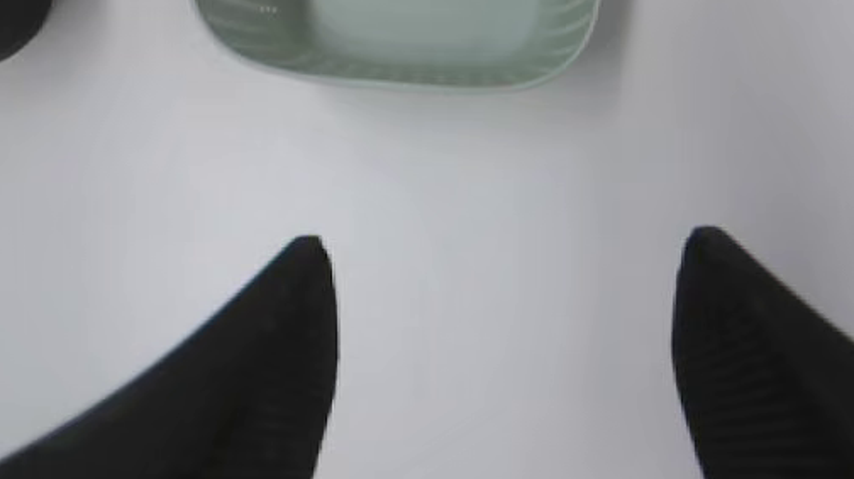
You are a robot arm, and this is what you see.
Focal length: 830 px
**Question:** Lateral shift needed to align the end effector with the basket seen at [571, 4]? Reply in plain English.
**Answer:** 3.0 centimeters right, approximately.

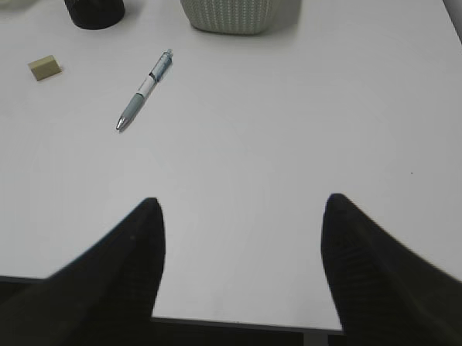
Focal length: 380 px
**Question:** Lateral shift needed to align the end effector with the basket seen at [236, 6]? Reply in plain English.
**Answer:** 0.4 centimeters left, approximately.

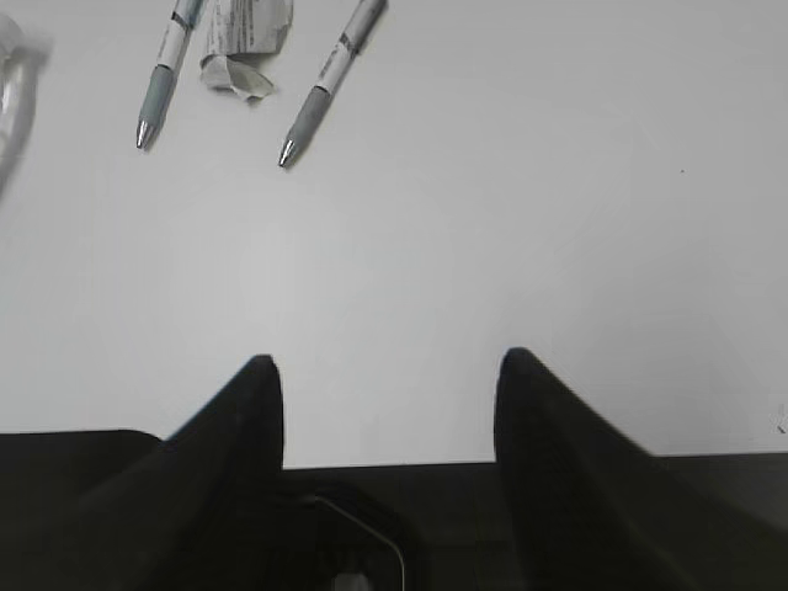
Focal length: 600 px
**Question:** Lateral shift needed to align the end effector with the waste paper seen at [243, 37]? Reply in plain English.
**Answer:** 8.4 centimeters left, approximately.

